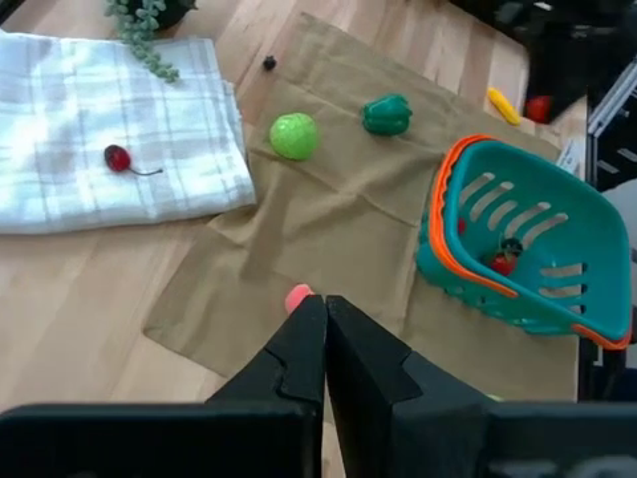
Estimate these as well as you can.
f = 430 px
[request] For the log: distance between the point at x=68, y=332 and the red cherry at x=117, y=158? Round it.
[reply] 0.15m
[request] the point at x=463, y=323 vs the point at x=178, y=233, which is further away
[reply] the point at x=463, y=323
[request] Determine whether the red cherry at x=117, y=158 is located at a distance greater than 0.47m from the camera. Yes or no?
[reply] no
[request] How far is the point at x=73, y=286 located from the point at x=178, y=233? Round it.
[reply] 0.10m
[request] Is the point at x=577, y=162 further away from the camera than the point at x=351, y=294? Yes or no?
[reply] yes
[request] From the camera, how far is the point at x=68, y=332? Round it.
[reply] 0.34m
